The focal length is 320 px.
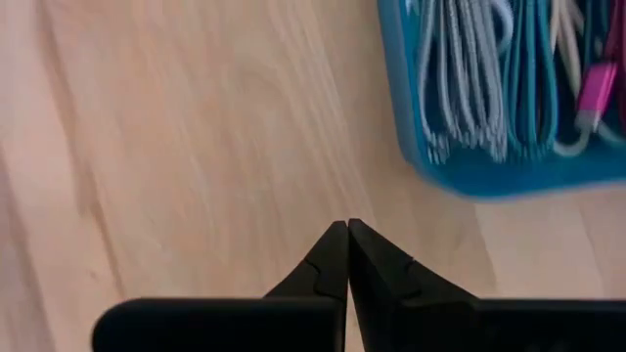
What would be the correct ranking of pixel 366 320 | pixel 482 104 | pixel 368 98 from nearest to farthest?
1. pixel 366 320
2. pixel 482 104
3. pixel 368 98

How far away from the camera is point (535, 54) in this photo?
140 mm

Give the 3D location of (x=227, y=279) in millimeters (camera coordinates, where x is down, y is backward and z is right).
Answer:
(53, -167, -46)

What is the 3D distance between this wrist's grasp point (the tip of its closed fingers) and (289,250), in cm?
6.3

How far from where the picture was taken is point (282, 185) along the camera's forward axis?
6.48 inches

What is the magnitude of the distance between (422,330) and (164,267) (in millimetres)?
157

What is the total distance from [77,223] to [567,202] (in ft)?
0.835

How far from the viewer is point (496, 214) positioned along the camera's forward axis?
6.12 inches

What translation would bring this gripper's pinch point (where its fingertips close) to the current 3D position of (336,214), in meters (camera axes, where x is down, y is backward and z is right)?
(0.000, -0.053, 0.001)

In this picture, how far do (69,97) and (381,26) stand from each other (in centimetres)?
17.3

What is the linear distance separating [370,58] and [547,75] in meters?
0.079

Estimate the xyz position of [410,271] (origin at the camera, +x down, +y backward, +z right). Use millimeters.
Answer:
(20, -69, 21)

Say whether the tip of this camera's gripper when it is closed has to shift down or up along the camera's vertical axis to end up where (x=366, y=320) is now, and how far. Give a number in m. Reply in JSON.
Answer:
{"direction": "down", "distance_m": 0.018}

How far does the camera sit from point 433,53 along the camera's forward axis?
14.2 cm

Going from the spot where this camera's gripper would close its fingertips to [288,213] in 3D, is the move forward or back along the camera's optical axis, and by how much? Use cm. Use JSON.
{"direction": "forward", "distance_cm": 5.5}

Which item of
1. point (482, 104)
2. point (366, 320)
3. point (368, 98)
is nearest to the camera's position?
point (366, 320)

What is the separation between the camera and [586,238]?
152 millimetres

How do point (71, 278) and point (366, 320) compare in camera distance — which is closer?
point (366, 320)

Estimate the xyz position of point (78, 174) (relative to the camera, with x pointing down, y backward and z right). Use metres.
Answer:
(-0.002, -0.174, -0.130)

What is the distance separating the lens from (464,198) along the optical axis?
0.514ft

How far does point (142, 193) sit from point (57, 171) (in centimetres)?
5.2

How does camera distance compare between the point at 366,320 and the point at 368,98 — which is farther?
the point at 368,98

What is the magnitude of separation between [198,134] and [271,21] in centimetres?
7.1

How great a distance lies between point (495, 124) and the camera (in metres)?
0.139

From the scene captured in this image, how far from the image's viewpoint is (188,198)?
0.554ft

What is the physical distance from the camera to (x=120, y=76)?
6.78 inches

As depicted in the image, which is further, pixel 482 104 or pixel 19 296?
pixel 19 296
